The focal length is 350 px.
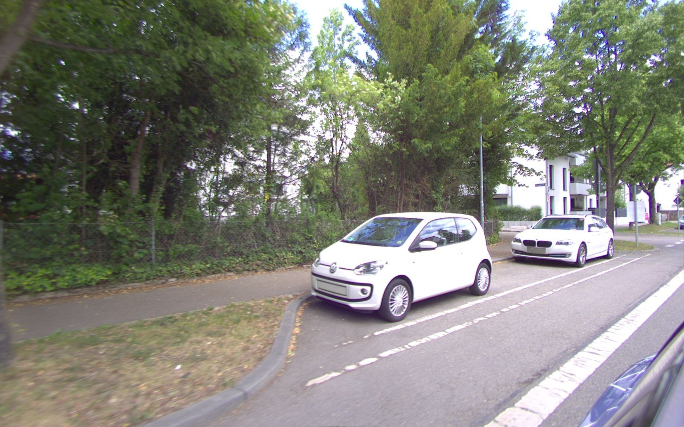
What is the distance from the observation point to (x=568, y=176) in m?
35.4

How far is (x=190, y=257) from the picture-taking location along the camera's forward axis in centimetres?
713

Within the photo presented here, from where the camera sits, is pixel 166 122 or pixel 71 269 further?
pixel 166 122

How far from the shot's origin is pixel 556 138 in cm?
1524

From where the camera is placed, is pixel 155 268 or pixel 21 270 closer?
pixel 21 270

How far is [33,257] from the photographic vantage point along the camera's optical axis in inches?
219

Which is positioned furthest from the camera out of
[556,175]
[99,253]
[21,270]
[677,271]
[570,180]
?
[570,180]

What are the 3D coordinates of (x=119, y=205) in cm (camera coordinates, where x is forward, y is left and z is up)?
(645, 398, 7)

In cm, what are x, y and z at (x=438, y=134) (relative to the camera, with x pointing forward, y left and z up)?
(1028, -292, 210)

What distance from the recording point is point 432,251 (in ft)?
17.8

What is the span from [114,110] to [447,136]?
8.29 metres

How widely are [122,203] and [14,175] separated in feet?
9.90

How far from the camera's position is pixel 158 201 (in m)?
7.38

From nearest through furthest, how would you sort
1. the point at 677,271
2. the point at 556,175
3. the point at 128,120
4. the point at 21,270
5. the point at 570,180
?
the point at 21,270 → the point at 128,120 → the point at 677,271 → the point at 556,175 → the point at 570,180

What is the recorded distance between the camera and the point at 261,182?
869 centimetres

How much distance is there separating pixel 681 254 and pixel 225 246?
15377 mm

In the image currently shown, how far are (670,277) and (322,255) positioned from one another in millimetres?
8427

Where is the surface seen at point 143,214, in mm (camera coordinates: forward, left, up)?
(7134, 3924, -93)

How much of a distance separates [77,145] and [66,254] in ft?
10.1

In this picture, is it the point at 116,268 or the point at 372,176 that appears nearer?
the point at 116,268

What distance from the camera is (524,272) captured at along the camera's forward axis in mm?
8692

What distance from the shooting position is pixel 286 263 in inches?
326

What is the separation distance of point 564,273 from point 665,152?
23.7 meters
